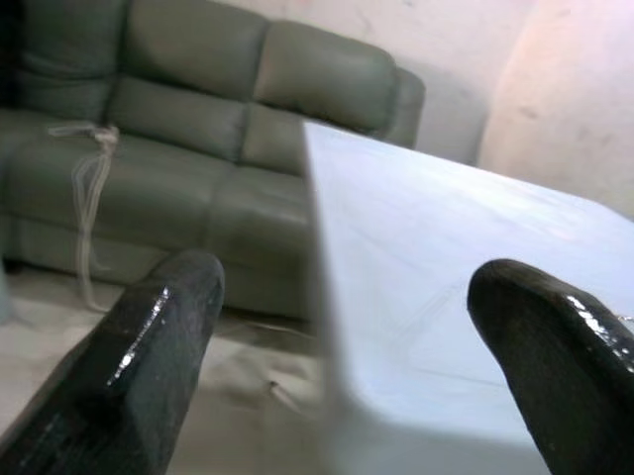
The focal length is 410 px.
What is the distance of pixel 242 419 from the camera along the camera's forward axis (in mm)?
926

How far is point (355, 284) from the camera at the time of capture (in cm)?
28.4

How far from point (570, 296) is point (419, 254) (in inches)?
11.79

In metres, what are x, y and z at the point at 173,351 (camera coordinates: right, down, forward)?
(-0.026, 0.021, 0.070)

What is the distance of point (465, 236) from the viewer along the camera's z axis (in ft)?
1.52

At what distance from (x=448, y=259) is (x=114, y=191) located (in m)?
0.86

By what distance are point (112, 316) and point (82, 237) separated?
1097 millimetres

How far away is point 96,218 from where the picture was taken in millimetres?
979

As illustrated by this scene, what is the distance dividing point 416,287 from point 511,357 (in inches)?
8.91

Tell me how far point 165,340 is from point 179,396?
1.5 cm

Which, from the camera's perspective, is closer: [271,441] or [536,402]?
[536,402]

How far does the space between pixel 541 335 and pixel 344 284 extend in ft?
0.68

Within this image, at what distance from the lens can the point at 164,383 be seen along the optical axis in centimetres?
6.7

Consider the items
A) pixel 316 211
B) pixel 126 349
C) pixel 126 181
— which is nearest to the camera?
pixel 126 349

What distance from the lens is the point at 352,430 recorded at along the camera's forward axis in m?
0.19

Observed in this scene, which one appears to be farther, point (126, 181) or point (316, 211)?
point (126, 181)

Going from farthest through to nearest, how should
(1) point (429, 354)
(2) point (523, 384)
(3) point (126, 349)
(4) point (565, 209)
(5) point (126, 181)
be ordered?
(5) point (126, 181), (4) point (565, 209), (1) point (429, 354), (2) point (523, 384), (3) point (126, 349)

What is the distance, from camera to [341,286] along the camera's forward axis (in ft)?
0.90

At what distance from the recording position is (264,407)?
97.4cm

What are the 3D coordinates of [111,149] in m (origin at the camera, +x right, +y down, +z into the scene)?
(-0.579, -0.231, 1.081)

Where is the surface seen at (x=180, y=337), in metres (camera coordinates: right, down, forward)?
(-0.026, 0.019, 0.073)

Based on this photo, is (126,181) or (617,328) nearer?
(617,328)

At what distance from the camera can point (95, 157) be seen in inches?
39.19
